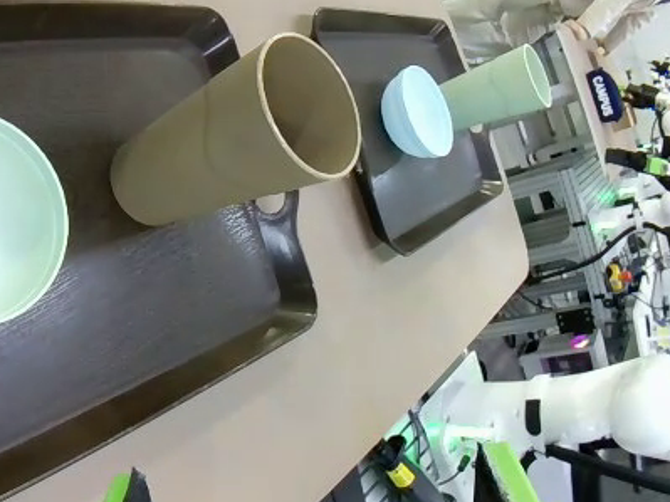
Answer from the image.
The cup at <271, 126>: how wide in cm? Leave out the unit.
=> 7.6
